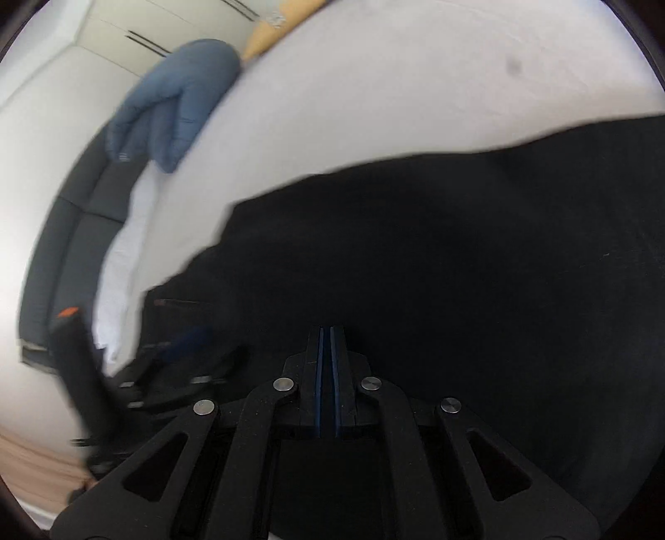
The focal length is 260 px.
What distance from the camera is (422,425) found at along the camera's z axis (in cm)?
6.6

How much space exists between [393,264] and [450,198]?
5.1 centimetres

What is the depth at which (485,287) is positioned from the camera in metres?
0.110

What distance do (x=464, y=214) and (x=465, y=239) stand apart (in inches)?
0.56

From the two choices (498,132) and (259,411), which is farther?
(498,132)

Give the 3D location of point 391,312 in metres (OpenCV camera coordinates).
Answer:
(0.032, 0.020, 0.131)

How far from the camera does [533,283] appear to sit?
98 millimetres

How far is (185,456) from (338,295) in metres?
0.119

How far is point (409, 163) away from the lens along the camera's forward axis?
0.473 ft

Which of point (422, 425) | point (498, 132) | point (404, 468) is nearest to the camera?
point (404, 468)

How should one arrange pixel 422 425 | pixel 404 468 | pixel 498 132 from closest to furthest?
1. pixel 404 468
2. pixel 422 425
3. pixel 498 132

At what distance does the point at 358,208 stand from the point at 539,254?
0.370 feet

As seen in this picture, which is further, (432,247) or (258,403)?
(432,247)

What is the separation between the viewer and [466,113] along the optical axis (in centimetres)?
13.3

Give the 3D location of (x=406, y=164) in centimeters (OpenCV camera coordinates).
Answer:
(4.7, -6.9, 14.5)

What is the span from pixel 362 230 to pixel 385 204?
22 mm

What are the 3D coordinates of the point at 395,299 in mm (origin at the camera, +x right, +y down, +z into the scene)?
(34, 14, 132)

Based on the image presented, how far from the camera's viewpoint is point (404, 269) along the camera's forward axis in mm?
135

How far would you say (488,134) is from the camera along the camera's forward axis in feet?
0.397

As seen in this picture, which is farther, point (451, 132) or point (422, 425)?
point (451, 132)

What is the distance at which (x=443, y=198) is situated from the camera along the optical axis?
13.0cm

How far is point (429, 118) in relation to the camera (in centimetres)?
15.0
